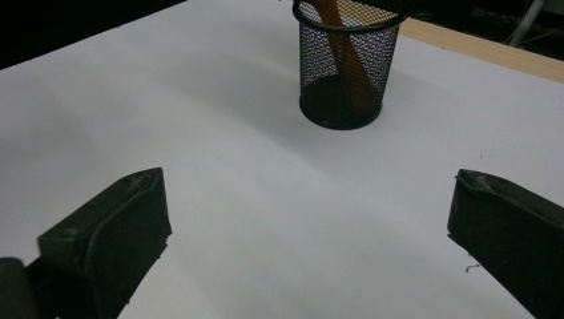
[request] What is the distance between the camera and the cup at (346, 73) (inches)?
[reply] Depth: 9.0 inches.
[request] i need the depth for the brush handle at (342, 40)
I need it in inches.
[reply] 8.2 inches.
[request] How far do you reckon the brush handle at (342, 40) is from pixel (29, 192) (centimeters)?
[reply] Somewhere around 28.5 centimeters.
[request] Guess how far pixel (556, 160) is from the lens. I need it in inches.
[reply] Somewhere near 9.2 inches.
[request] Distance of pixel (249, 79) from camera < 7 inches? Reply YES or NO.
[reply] NO.
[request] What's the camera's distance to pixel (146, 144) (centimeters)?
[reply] Looks like 27.4 centimeters.
